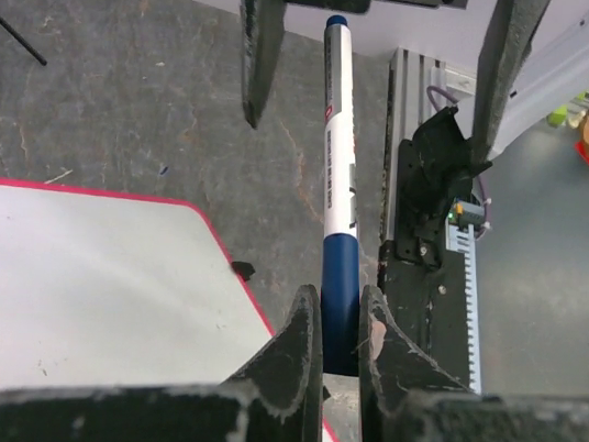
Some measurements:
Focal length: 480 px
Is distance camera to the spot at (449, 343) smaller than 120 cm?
Yes
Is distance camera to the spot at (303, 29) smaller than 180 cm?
Yes
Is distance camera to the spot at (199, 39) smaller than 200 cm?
Yes
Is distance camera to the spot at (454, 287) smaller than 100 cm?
Yes
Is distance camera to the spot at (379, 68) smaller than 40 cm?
No
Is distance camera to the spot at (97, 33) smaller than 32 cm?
No
